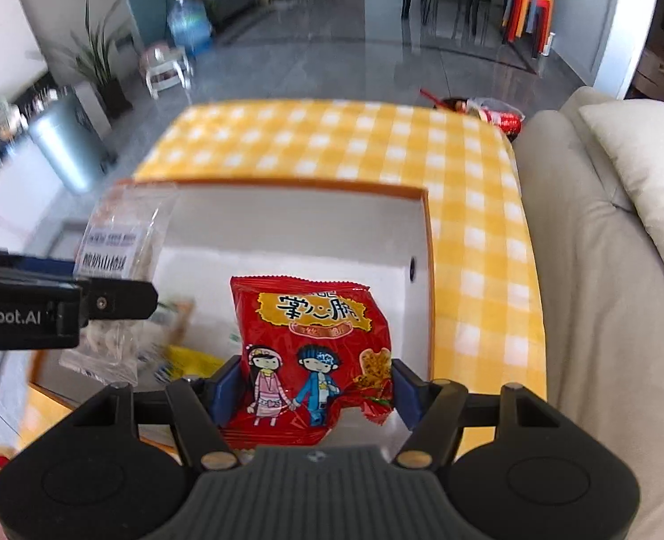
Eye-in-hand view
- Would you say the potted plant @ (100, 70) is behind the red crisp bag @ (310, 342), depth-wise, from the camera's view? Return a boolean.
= True
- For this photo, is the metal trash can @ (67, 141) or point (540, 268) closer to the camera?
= point (540, 268)
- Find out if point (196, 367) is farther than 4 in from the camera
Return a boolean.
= True
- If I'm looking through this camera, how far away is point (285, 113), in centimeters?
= 51.0
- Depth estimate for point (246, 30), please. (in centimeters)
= 199.9
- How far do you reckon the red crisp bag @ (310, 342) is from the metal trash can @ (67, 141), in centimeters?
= 136.4
